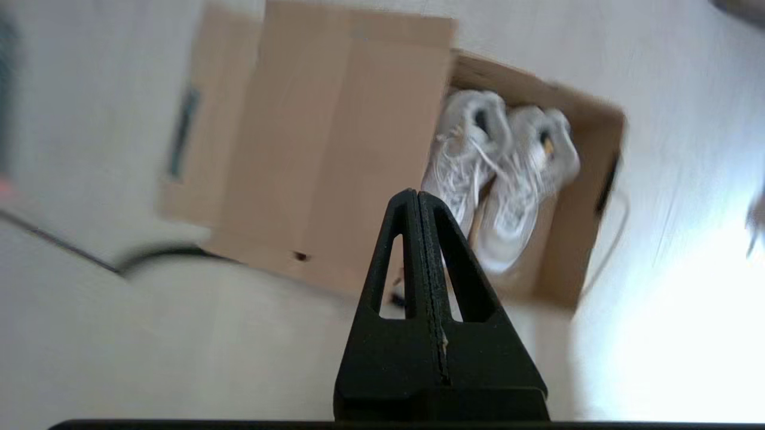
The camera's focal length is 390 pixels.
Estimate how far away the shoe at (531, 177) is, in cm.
65.2
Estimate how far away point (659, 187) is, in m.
0.771
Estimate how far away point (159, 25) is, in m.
0.627
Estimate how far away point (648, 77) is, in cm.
76.5
